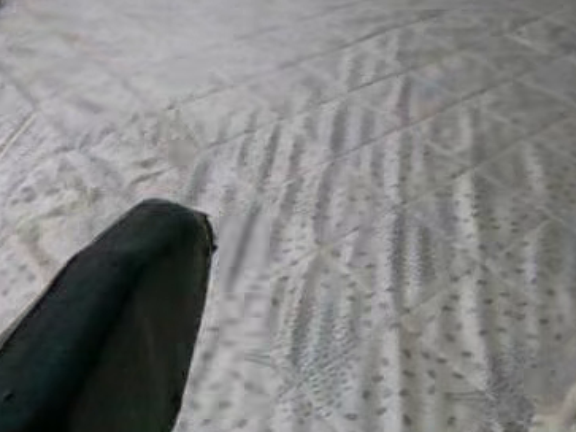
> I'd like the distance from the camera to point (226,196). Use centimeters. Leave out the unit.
62.1
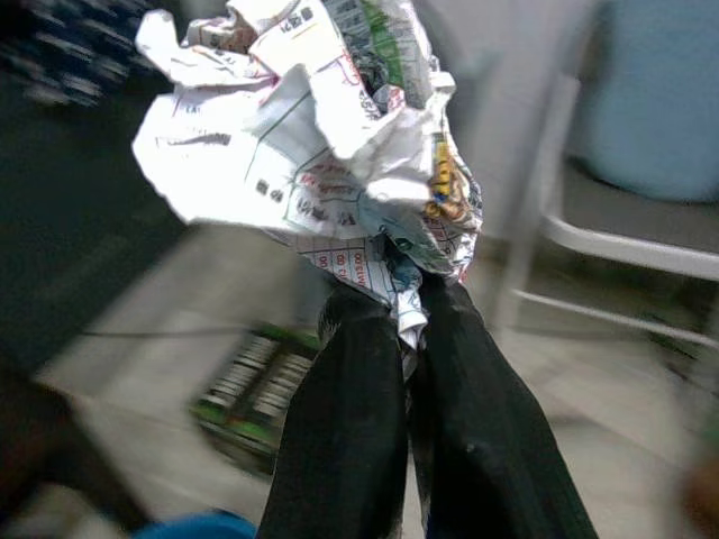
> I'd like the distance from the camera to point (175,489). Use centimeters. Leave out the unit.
82.2
